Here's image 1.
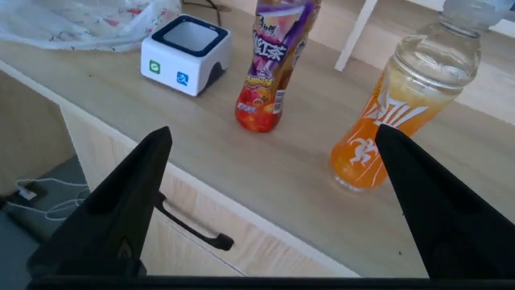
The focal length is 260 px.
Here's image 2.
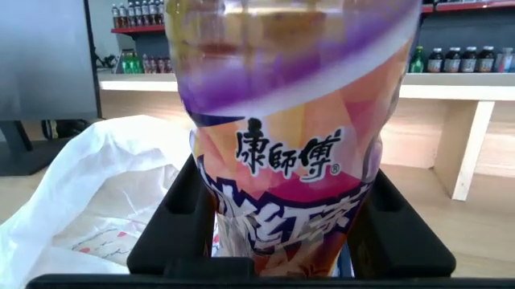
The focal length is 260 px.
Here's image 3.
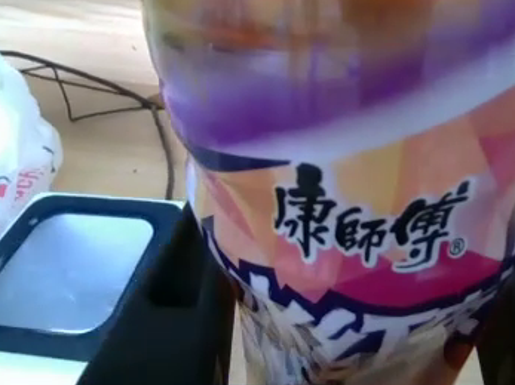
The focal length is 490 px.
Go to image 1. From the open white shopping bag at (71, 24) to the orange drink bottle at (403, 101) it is 54.0 centimeters.
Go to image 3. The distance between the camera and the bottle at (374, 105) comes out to 5.7 centimeters.
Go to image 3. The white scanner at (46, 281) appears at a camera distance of 24.0 centimeters.
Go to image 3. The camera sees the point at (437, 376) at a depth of 8.9 centimeters.
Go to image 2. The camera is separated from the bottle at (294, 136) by 6.5 centimeters.
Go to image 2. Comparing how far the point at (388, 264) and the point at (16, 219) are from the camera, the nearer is the point at (388, 264).
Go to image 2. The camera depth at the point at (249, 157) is 7.0 centimeters.
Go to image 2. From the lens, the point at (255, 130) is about 6.5 centimeters away.
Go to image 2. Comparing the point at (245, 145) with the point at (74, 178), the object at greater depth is the point at (74, 178).
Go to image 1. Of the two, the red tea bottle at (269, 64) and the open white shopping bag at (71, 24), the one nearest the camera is the red tea bottle.
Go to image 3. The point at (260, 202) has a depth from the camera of 6.9 centimeters.
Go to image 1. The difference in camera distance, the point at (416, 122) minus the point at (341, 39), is -37.9 centimeters.
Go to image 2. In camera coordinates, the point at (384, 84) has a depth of 6.4 centimeters.
